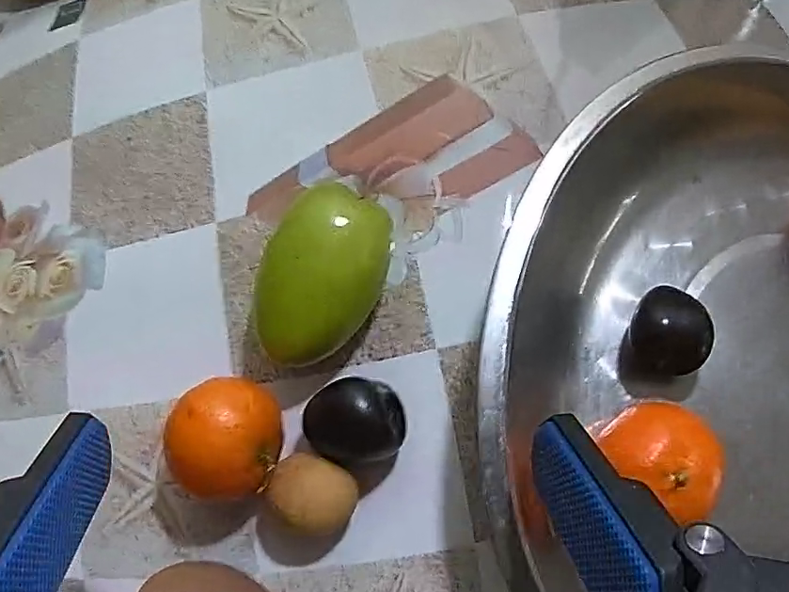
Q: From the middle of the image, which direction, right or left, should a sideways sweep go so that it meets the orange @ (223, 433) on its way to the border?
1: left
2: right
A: 1
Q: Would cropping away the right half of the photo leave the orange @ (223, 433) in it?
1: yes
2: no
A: 1
